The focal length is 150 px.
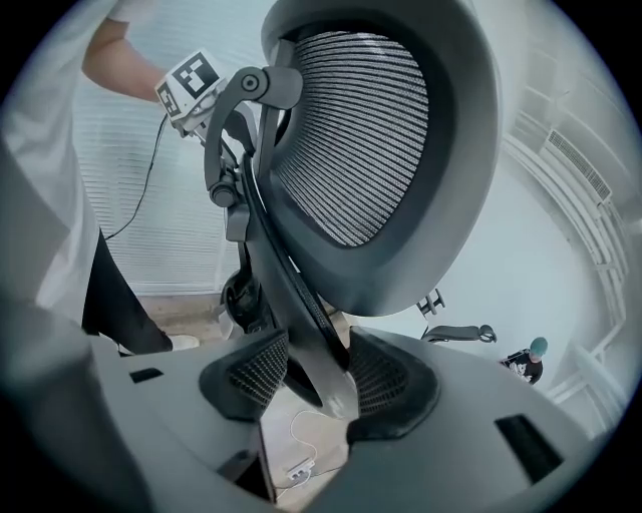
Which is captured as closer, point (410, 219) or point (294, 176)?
point (410, 219)

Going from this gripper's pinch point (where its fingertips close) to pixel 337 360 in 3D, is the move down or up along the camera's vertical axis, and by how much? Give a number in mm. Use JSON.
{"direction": "down", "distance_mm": 33}

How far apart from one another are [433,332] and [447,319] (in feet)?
1.872

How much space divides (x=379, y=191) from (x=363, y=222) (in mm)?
26

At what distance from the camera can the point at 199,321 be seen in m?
0.783

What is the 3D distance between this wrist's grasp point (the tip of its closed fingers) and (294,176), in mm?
137

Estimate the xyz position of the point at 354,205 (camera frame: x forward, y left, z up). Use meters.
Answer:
(0.113, -0.025, 0.037)

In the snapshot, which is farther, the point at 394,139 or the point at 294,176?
the point at 294,176

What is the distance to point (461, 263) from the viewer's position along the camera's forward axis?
1.535 metres

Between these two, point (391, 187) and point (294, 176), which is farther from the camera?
point (294, 176)

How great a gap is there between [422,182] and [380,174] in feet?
0.109

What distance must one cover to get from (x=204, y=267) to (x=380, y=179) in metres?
1.100

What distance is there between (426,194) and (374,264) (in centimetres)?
5.6

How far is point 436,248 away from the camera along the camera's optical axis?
0.091 m

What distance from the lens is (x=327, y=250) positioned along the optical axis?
118 mm

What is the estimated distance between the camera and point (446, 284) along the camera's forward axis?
1639 mm

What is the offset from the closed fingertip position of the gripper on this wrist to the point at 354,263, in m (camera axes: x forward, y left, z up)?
(0.002, -0.031, 0.046)

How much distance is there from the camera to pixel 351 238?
11.5 centimetres

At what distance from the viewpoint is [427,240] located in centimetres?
8.8

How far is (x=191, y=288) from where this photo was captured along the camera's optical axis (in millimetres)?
827

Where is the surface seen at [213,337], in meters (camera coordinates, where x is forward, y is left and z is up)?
(0.776, 0.697, -0.539)

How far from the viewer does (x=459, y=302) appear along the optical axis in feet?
4.841

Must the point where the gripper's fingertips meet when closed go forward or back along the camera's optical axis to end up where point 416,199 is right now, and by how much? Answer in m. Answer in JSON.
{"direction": "back", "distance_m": 0.024}

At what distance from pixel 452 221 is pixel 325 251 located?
0.307 feet

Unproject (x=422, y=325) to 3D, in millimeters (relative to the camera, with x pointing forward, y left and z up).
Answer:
(704, -560, -399)
